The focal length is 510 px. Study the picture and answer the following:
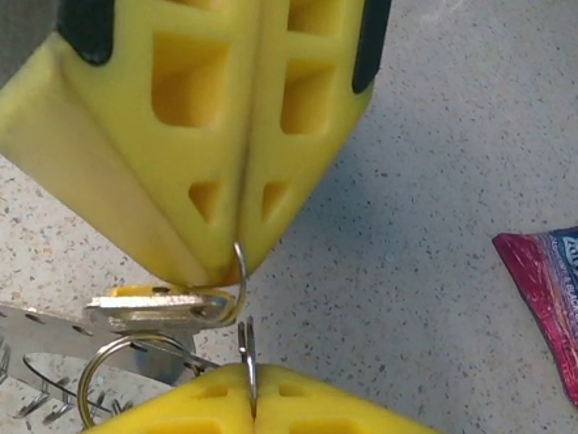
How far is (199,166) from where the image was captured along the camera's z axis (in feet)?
0.20

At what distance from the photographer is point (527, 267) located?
1.191 ft

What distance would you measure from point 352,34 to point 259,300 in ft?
0.76

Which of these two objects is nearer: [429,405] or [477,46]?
[429,405]

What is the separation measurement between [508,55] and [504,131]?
10.3 centimetres

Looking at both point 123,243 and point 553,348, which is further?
point 553,348

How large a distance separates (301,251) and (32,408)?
16.7 centimetres

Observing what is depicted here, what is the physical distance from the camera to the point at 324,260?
0.32 metres

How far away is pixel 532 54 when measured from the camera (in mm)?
519

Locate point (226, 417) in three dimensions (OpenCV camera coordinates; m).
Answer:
(-0.009, 0.028, 0.071)

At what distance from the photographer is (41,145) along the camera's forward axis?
0.06 meters

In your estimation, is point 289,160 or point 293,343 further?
point 293,343

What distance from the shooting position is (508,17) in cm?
53.5

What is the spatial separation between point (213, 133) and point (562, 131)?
49.3cm

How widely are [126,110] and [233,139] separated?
0.60 inches

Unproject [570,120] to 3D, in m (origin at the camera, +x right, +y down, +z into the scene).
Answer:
(0.260, -0.089, 0.491)

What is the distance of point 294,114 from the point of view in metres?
0.08

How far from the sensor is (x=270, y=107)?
68 mm

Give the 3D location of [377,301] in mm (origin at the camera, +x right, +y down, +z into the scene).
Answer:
(54, 52, 322)

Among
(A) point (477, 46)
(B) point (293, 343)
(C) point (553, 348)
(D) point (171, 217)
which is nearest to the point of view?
(D) point (171, 217)

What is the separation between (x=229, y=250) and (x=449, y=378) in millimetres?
285

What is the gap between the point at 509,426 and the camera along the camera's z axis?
31.9 centimetres

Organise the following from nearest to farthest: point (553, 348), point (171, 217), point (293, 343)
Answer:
1. point (171, 217)
2. point (293, 343)
3. point (553, 348)
